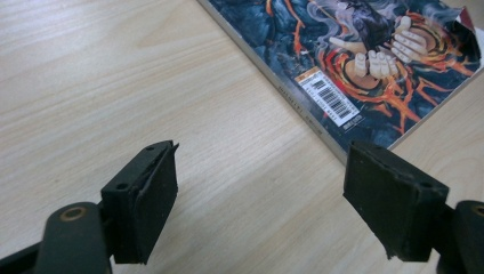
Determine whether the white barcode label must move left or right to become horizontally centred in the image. Left
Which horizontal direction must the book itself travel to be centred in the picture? Left
